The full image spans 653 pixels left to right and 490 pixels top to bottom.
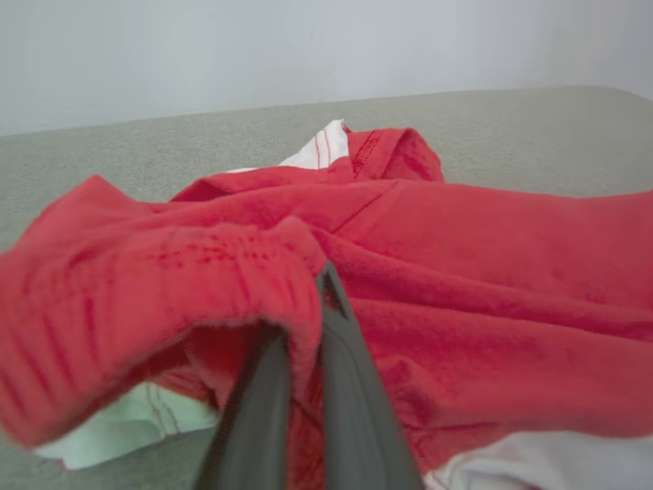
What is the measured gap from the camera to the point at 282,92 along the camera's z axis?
0.490 meters

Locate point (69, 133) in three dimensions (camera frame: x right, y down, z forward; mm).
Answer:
(-219, -96, 264)

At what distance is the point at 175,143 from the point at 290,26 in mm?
294

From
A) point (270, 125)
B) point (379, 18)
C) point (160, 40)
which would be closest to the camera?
point (270, 125)

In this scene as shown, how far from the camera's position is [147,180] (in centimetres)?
20.8

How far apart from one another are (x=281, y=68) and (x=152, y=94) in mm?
180

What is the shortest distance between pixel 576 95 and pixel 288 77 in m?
0.391

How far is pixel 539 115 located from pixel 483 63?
0.275m

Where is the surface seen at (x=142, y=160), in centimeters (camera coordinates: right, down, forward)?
(-13.2, -6.1, 22.8)

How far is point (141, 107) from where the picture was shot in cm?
43.1

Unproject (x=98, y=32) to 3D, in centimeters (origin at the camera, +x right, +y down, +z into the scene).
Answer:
(-26.9, -25.3, 36.7)

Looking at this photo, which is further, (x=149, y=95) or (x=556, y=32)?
(x=556, y=32)

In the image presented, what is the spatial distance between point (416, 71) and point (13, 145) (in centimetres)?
54.0

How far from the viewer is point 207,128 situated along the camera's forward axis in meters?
0.282

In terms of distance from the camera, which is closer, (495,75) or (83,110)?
(83,110)

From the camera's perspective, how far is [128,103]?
1.386 feet

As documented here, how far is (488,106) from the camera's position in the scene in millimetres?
375

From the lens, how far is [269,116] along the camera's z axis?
12.27 inches

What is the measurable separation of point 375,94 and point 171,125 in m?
0.367

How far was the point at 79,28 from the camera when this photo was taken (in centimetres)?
35.8

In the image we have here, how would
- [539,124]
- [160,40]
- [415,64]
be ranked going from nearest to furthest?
[539,124], [160,40], [415,64]

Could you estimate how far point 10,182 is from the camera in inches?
7.89

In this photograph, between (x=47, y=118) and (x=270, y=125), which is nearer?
(x=270, y=125)
